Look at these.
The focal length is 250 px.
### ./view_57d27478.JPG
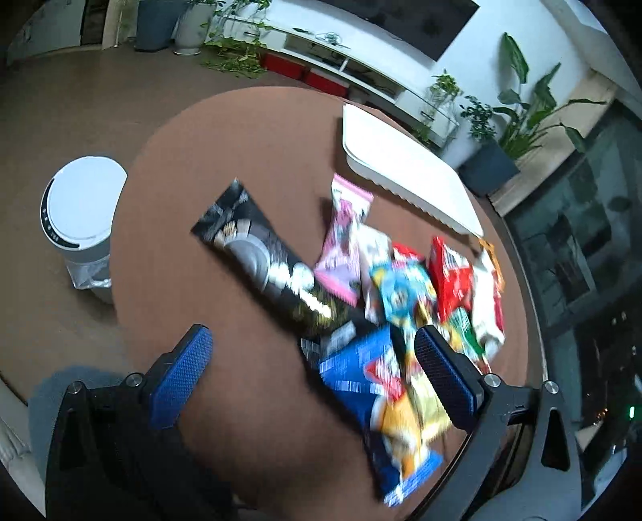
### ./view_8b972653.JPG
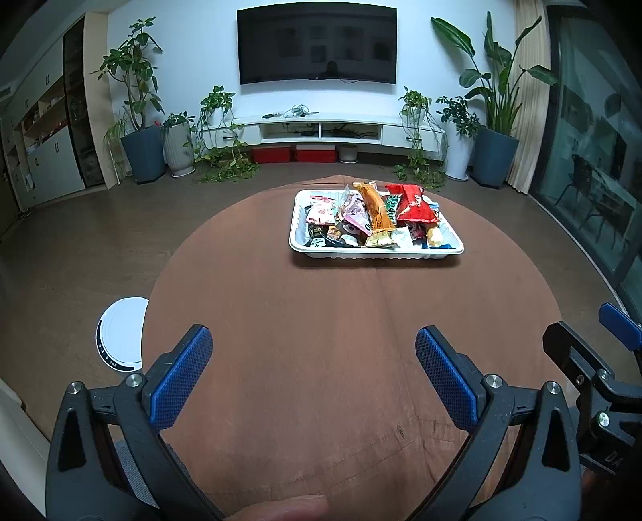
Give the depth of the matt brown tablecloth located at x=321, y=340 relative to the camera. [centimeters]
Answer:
26.8 centimetres.
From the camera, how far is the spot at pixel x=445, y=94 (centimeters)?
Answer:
164.8 centimetres.
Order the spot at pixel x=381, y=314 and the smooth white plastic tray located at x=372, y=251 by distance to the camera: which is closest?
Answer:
The spot at pixel x=381, y=314.
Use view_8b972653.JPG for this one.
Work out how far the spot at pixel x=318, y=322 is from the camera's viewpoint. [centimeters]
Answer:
28.7 centimetres.
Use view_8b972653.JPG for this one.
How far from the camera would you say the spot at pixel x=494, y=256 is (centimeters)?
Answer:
37.7 centimetres.
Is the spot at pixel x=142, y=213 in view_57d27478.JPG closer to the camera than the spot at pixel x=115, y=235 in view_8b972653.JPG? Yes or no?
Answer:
Yes.
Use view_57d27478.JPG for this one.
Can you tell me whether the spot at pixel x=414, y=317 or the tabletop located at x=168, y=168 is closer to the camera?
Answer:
The spot at pixel x=414, y=317.
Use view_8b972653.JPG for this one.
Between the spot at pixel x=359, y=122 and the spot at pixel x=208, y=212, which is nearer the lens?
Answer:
The spot at pixel x=208, y=212.
